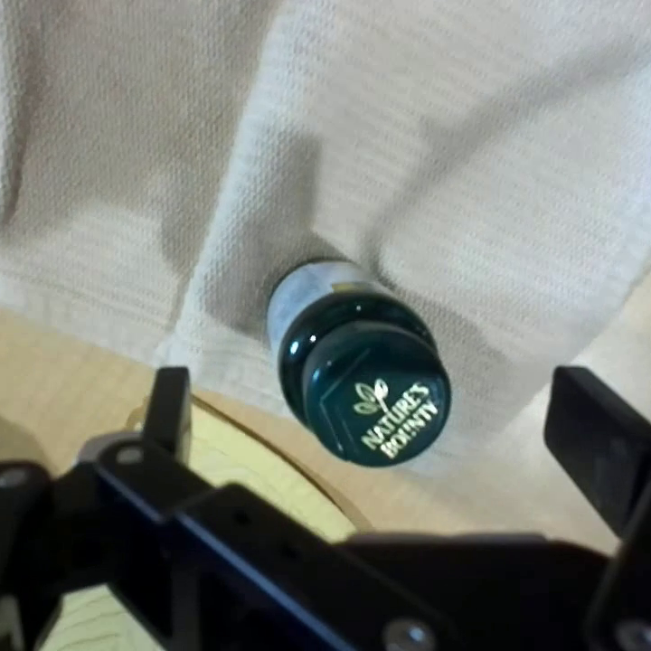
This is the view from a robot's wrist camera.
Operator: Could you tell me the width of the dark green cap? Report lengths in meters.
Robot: A gripper closing on the dark green cap needs an opening of about 0.043 metres.
